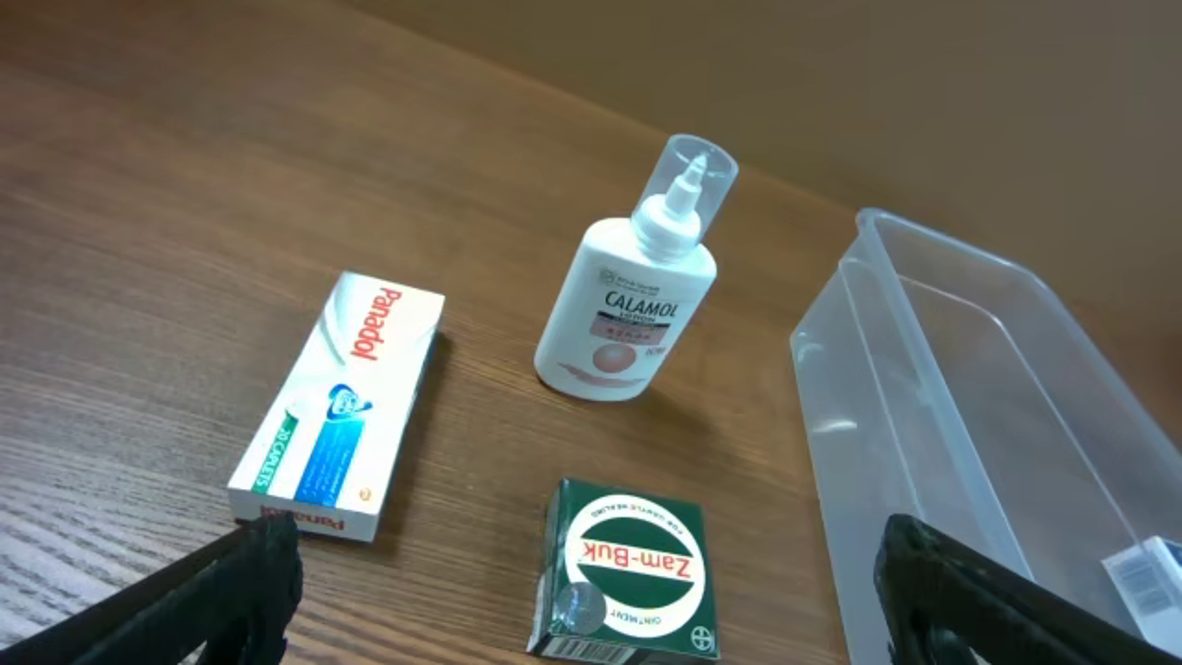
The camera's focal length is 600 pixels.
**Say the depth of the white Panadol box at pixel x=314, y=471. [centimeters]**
Its depth is about 21.3 cm.

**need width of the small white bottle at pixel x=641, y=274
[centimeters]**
Somewhere near 6.0 cm.

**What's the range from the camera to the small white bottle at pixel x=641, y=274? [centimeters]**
Around 25.1 cm.

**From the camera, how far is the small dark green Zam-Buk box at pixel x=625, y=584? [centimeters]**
22.0 cm or so.

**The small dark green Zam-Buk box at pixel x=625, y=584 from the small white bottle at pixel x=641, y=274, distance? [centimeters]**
Somewhere around 12.1 cm.

